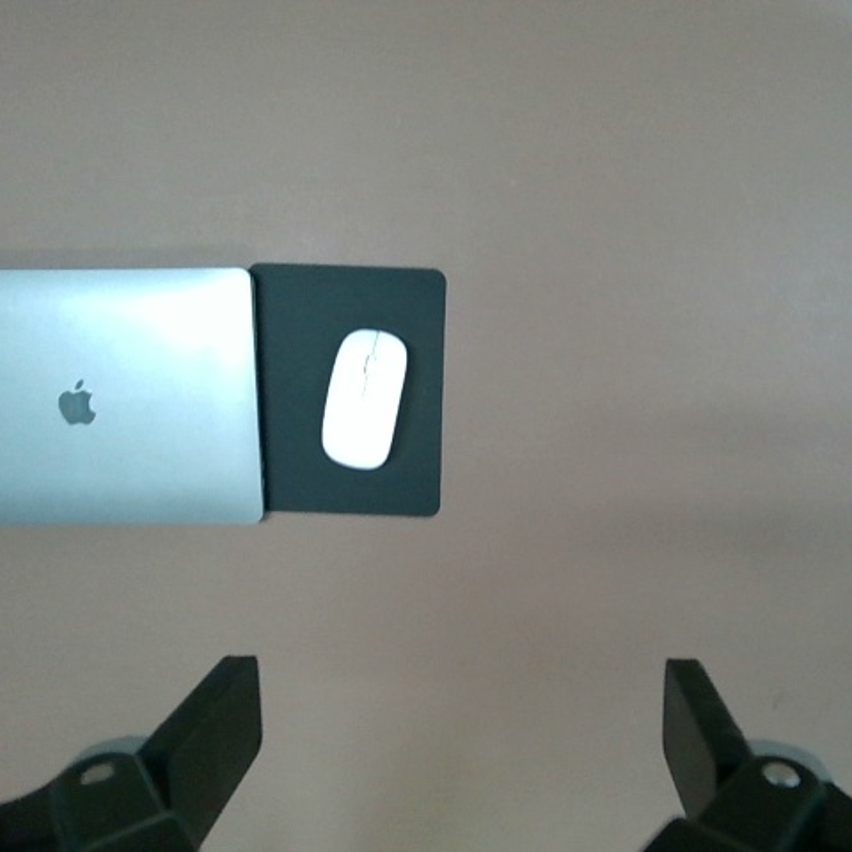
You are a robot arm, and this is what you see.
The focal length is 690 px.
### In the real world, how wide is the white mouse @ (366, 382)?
roughly 5.9 cm

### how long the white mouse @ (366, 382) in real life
roughly 11.6 cm

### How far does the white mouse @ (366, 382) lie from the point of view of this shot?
roughly 55.8 cm

